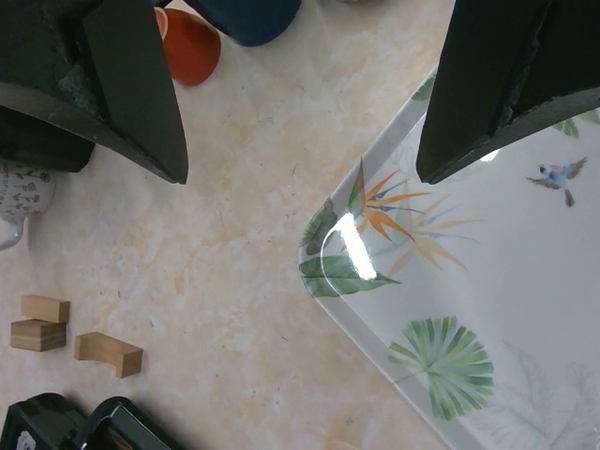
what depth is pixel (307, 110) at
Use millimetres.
It's 346 mm away.
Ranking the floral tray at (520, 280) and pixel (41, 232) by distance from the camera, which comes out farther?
Pixel (41, 232) is deeper.
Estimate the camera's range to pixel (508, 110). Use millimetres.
About 84 mm from the camera.
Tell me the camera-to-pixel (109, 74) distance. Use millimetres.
Maybe 91 mm.
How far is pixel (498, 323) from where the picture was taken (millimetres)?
It's about 268 mm away.
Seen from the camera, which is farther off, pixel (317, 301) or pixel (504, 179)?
My answer is pixel (317, 301).
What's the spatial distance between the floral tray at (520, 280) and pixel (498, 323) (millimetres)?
I get 33 mm.
